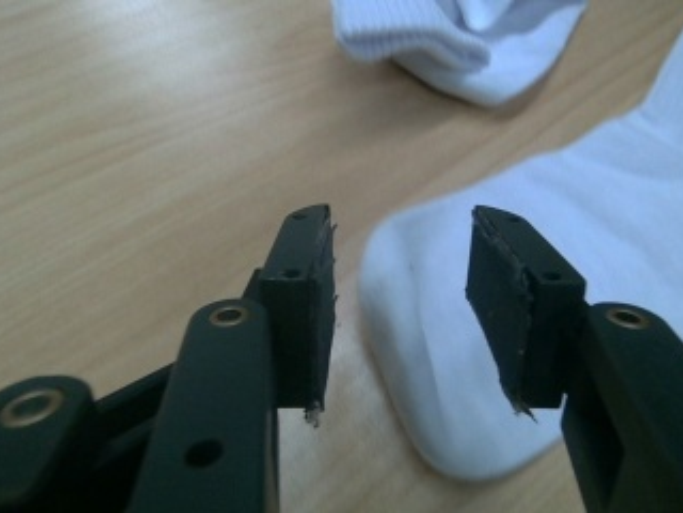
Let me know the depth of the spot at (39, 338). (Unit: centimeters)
15.1 centimeters.

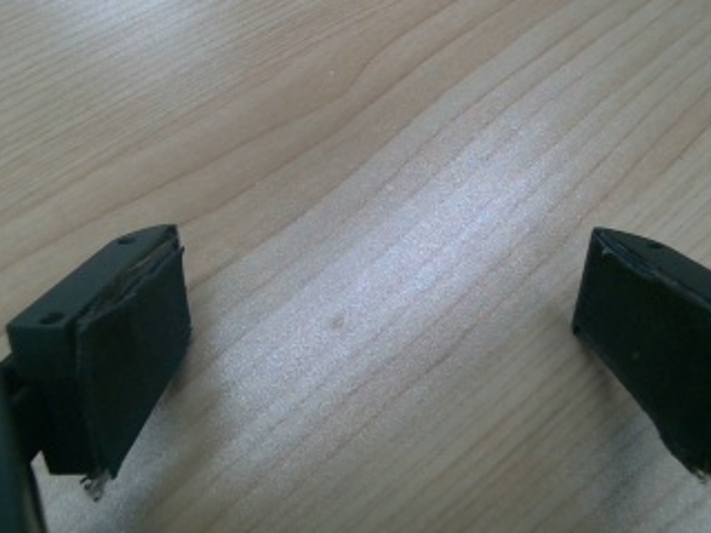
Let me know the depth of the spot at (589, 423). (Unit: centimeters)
9.8 centimeters.

